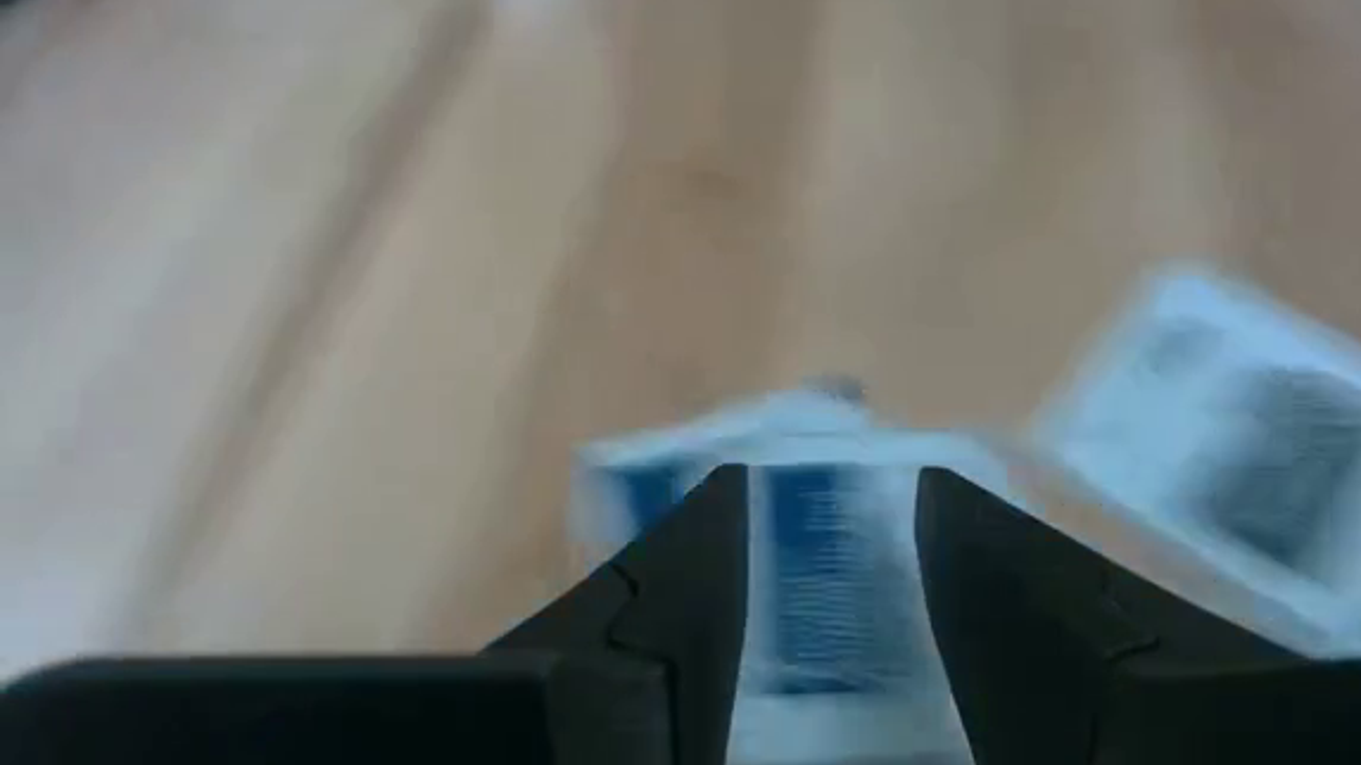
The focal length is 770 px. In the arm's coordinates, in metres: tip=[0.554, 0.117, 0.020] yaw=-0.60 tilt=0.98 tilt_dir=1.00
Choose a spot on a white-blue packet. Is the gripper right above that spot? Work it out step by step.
White-blue packet: pixel (818, 557)
Where the gripper would land: (830, 556)
Gap right in the image ≈ -0.002 m
Gap up in the image ≈ 0.000 m
Image right, in the arm's axes = (cos(yaw), sin(yaw)) = (cos(-0.60), sin(-0.60)) = (0.825, -0.565)
Image up, in the arm's axes = (-sin(yaw), cos(yaw)) = (0.565, 0.825)
Move = gap right × image right + gap up × image up = -0.002 × (0.825, -0.565) + 0.000 × (0.565, 0.825) = (-0.002, 0.001) m
New position = tip + move = (0.554, 0.117) + (-0.002, 0.001) = (0.552, 0.118) m
Length of the move = √((-0.002)² + 0.001²) = 0.002 m
Lined up (within 0.02 m)? 0.002 < 0.02, so yes
